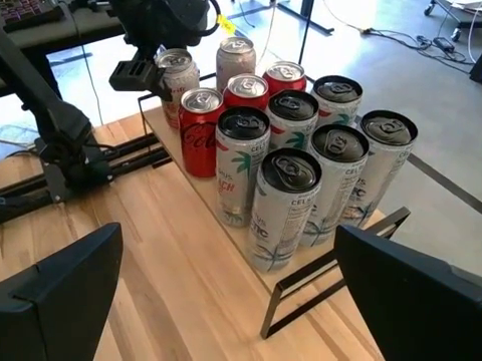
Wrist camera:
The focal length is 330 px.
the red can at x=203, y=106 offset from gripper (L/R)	0.6 inches left.
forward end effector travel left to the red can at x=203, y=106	12.6 inches.
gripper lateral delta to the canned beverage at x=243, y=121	1.1 inches right.
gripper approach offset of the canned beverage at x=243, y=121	9.5 inches.
